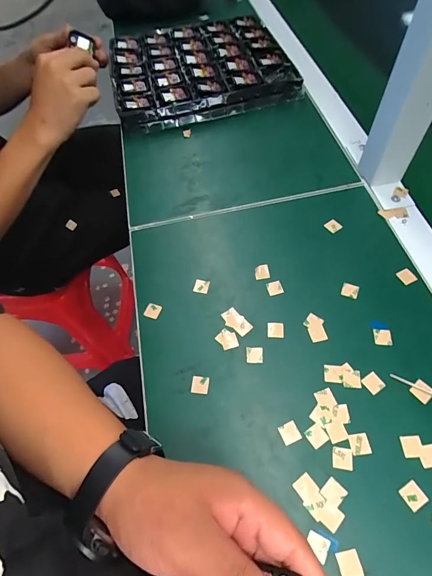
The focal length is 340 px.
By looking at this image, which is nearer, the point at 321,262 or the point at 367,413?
the point at 367,413

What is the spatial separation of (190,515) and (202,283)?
0.717ft

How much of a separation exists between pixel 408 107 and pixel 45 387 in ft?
1.396

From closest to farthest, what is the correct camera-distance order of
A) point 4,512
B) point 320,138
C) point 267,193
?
point 4,512
point 267,193
point 320,138

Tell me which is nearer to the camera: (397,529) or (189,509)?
(189,509)

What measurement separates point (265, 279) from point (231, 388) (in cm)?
12.2

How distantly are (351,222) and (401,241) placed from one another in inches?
2.24

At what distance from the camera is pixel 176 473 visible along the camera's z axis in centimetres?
22.3

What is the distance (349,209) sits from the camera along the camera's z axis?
1.330 feet

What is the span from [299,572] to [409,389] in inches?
6.93

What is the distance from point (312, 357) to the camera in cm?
31.6

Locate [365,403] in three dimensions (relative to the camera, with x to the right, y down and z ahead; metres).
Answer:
(0.129, 0.100, 0.291)

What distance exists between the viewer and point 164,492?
208 millimetres

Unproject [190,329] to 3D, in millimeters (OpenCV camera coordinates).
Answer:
(-26, 41, 340)

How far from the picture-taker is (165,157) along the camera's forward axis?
47.8cm

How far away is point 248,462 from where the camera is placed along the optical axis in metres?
0.273

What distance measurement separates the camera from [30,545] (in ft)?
0.652

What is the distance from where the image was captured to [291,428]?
285mm

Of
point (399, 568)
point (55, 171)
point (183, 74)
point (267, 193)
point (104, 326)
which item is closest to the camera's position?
point (399, 568)

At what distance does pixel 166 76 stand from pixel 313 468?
1.853ft

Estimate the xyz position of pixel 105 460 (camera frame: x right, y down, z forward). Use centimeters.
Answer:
(-7.6, 11.9, 23.2)

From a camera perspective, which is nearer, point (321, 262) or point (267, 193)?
point (321, 262)

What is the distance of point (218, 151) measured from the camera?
47.4cm
